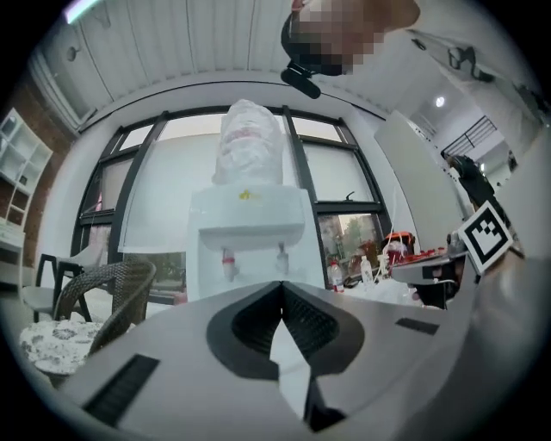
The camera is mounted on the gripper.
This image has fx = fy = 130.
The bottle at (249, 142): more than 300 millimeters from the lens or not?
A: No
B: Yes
B
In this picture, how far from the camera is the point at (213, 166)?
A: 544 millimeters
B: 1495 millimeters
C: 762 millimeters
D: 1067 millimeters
D
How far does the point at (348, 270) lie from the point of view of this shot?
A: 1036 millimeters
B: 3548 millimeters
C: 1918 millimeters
A
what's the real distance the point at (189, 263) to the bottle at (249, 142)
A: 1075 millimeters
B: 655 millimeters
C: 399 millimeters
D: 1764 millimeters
C
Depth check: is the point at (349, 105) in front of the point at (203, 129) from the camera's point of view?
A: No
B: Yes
A
